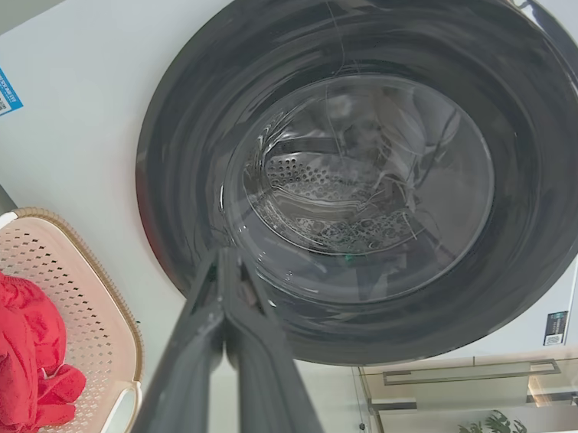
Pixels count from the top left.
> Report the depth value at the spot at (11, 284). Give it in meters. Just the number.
0.409
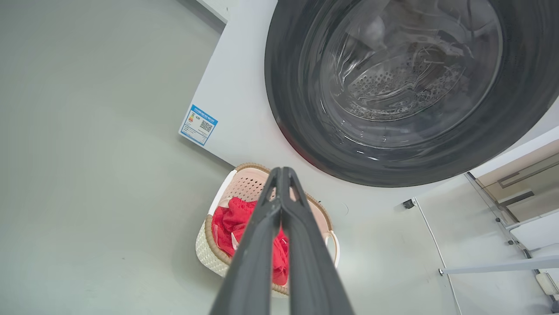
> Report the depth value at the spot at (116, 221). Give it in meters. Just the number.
0.419
